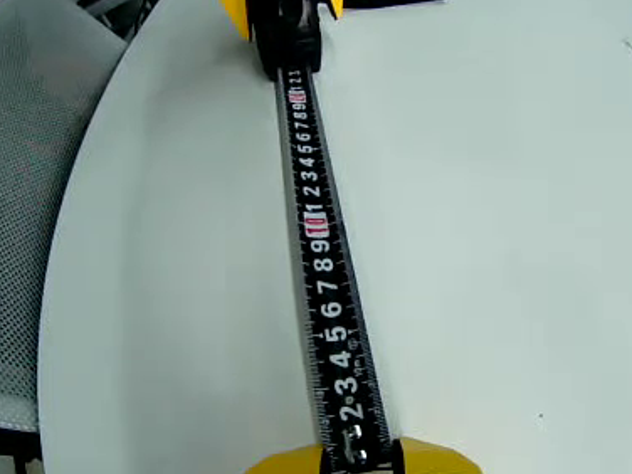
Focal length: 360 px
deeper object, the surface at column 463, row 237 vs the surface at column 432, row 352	the surface at column 463, row 237
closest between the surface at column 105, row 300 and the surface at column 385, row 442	the surface at column 385, row 442
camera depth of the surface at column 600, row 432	9.6 cm
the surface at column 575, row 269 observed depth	13.6 cm
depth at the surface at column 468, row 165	17.4 cm
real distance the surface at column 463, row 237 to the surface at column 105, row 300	18.8 cm
